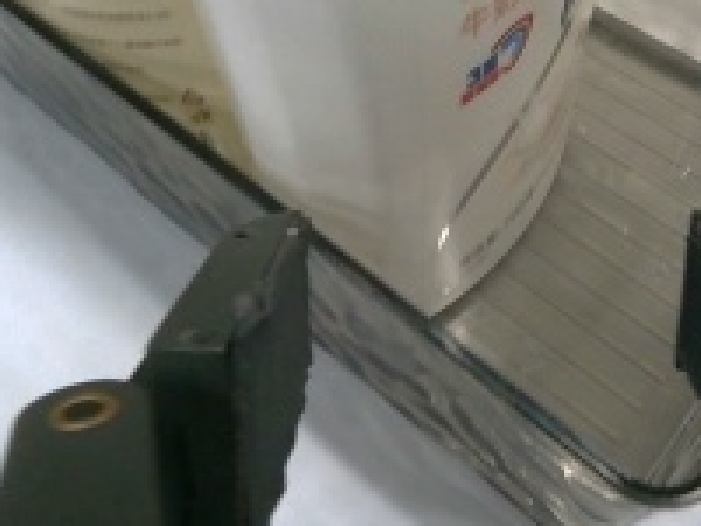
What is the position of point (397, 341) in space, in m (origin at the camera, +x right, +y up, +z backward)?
(0.009, -0.014, -0.142)

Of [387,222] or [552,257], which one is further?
[552,257]

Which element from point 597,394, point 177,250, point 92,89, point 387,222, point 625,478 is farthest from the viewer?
point 177,250

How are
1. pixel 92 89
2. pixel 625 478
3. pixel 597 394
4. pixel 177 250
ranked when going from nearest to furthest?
1. pixel 625 478
2. pixel 92 89
3. pixel 597 394
4. pixel 177 250

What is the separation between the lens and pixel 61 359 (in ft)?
0.710

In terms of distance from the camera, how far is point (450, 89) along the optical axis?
12.3cm

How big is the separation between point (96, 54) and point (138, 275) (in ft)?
0.242

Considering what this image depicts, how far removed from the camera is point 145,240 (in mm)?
231

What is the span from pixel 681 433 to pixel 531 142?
8.5 centimetres

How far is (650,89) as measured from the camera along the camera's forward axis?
0.233m

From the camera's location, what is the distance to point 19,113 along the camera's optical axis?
259 mm

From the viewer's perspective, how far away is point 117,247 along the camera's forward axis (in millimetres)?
230

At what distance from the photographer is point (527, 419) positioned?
0.117 metres

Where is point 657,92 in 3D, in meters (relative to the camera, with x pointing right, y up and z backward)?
(0.098, 0.054, -0.232)

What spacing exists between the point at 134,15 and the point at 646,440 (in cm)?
15.4

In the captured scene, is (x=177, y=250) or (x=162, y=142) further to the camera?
(x=177, y=250)

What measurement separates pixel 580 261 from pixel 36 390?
0.496 ft

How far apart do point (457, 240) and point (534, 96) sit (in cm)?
3.7

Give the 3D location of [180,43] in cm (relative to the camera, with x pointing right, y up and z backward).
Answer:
(-3.6, 4.7, -16.5)

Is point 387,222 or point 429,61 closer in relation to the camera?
point 429,61

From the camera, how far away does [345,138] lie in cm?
12.9

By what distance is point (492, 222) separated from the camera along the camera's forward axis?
176 mm

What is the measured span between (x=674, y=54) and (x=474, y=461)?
0.151 metres
